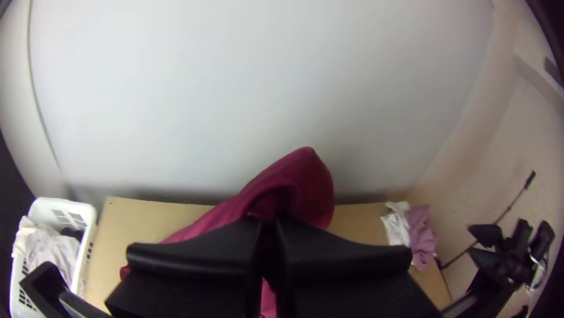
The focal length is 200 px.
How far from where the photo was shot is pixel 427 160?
859mm

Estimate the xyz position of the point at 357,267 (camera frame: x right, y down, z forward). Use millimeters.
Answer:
(21, 24, 40)

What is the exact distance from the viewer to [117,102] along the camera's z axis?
17.76 inches

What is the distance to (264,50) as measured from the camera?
445mm

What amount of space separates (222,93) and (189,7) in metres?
0.25

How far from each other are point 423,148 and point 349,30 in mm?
710

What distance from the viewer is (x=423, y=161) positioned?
2.799 feet

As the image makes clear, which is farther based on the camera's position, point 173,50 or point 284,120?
point 284,120

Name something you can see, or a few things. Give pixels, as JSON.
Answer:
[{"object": "white basket", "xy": [66, 206]}]

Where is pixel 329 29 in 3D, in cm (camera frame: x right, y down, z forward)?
(15.9, -34.3, 42.1)

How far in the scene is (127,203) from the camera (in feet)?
1.70

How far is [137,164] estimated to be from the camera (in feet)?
1.96

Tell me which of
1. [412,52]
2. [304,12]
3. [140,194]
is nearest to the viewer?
[304,12]

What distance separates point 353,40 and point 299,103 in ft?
0.79

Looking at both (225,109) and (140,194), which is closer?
(225,109)

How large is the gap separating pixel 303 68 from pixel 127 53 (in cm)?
47.1

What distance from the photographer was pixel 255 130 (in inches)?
23.29

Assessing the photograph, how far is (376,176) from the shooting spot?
83.1 centimetres
